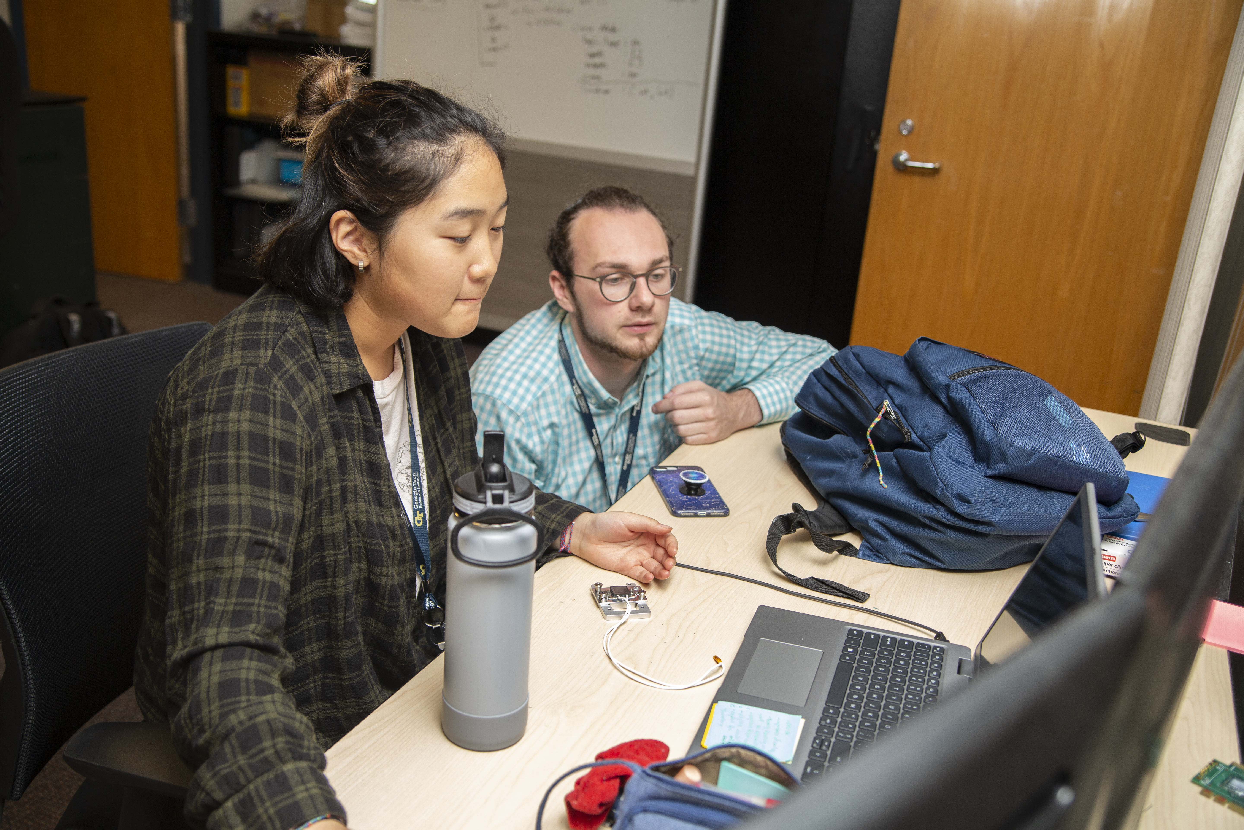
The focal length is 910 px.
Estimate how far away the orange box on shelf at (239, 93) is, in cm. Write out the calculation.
Edges: (237, 65), (237, 115)
Actual size parallel to the image plane ≈ 23.7 cm
Size in pixels = 115 − 65 = 50 px
Distance from the camera = focal length × actual size ÷ size in pixels = 910 × 23.7 ÷ 50 = 431.3 cm
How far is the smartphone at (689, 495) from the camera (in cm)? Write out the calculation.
Edges: (650, 469), (728, 514)
Actual size parallel to the image plane ≈ 13.6 cm
Size in pixels = √((728 − 650)² + (514 − 469)²) = 90 px
Distance from the camera = focal length × actual size ÷ size in pixels = 910 × 13.6 ÷ 90 = 137.5 cm
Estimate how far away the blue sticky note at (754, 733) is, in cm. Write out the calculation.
Edges: (707, 722), (799, 739)
Actual size parallel to the image plane ≈ 8.8 cm
Size in pixels = √((799 − 707)² + (739 − 722)²) = 94 px
Distance from the camera = focal length × actual size ÷ size in pixels = 910 × 8.8 ÷ 94 = 85.2 cm
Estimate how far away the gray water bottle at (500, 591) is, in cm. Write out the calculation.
Edges: (498, 430), (482, 752)
Actual size parallel to the image plane ≈ 26.9 cm
Size in pixels = √((498 − 482)² + (752 − 430)²) = 322 px
Distance from the camera = focal length × actual size ÷ size in pixels = 910 × 26.9 ÷ 322 = 76.0 cm
